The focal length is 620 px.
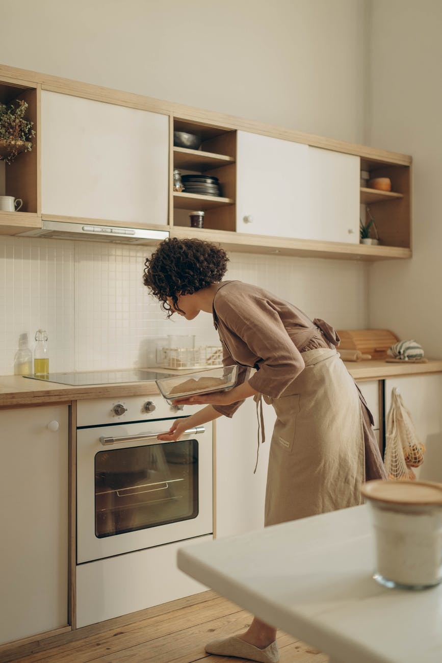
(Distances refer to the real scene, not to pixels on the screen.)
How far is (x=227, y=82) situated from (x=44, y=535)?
2.50 meters

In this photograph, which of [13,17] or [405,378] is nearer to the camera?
[13,17]

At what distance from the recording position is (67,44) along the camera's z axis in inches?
114

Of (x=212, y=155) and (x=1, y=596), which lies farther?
(x=212, y=155)

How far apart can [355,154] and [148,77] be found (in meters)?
1.22

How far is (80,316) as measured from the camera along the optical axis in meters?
2.93

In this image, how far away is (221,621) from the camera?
2348 millimetres

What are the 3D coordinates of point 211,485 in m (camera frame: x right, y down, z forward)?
(-0.04, 0.64, 2.58)

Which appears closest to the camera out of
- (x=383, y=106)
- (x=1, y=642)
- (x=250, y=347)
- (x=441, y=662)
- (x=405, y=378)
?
(x=441, y=662)

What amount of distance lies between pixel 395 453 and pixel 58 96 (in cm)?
227

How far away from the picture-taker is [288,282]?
3.68m

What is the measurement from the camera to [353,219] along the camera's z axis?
139 inches

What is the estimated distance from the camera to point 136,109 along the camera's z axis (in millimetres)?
2697

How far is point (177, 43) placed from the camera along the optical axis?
324 cm

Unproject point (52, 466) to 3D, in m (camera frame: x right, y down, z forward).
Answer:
(-0.59, 0.47, 2.20)

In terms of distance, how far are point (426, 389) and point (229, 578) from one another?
9.37 ft

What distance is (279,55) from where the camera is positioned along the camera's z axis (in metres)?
3.64

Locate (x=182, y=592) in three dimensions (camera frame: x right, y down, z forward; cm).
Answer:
(-15, 104, 249)

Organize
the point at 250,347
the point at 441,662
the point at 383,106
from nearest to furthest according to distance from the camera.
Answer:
the point at 441,662, the point at 250,347, the point at 383,106

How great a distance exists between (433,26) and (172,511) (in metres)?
3.11

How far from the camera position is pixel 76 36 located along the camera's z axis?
291cm

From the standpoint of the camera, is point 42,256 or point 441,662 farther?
point 42,256

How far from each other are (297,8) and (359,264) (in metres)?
1.59
